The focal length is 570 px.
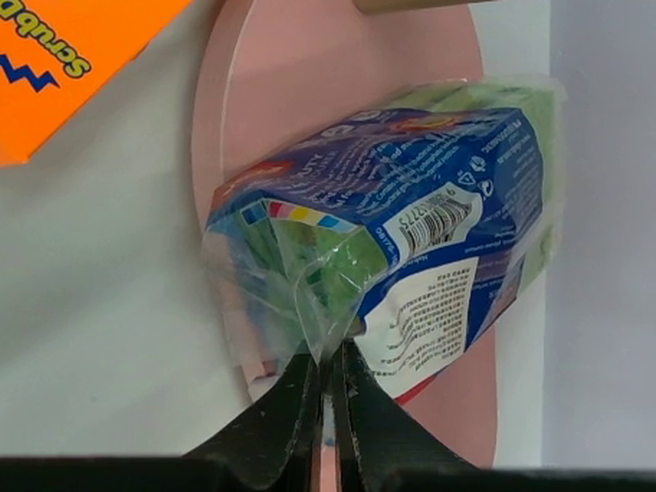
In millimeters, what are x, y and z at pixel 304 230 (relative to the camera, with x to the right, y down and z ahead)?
(-6, -4, 135)

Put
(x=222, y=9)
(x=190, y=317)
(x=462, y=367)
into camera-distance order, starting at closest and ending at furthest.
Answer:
(x=222, y=9)
(x=190, y=317)
(x=462, y=367)

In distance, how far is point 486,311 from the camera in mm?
179

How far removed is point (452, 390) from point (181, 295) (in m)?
0.189

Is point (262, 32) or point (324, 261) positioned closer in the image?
point (324, 261)

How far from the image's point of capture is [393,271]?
0.452 feet

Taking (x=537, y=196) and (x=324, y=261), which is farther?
(x=537, y=196)

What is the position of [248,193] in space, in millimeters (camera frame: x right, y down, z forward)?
(-21, -14, 151)

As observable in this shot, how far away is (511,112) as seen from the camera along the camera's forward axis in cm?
18.5

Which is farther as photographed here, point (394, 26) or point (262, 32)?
point (394, 26)

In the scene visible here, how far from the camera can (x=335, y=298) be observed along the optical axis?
13.1cm

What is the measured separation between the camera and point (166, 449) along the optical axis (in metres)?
0.207

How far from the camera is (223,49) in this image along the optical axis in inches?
6.77

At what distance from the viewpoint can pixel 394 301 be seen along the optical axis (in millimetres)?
143

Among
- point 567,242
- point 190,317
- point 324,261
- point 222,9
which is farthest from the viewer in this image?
point 567,242

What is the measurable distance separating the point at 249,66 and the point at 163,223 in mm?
59

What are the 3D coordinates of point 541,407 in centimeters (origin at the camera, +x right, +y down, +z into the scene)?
(22.2, 16.8, 57.0)

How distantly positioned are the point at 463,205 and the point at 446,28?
13.2 centimetres

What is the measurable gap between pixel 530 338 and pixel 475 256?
37.8 cm

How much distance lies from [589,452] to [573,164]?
312 millimetres

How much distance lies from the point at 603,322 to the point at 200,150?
453mm

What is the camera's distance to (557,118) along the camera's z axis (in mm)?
205

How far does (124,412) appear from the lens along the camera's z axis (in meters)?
0.191
